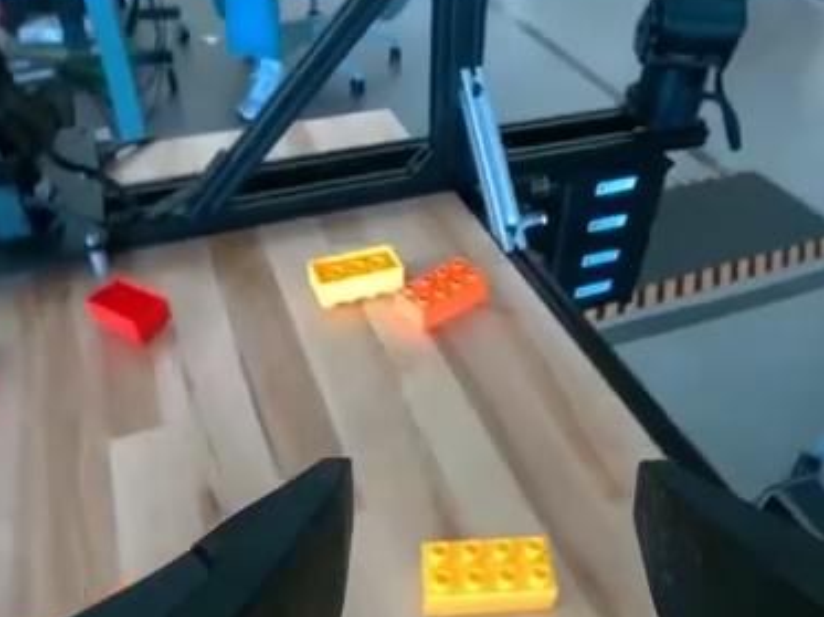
Which of the orange block at pixel (445, 290) or the yellow block at pixel (489, 576) sits with a smaller gap to the image's lower border?

the yellow block

Were both items moved onto the same ray from the camera without changing their distances, which would be the occluder, the yellow block at pixel (489, 576) or the orange block at pixel (445, 290)?

the yellow block

Which side of the photo, top or bottom, should a crop start from so that the yellow block at pixel (489, 576) disappears before the orange block at pixel (445, 290)?

bottom

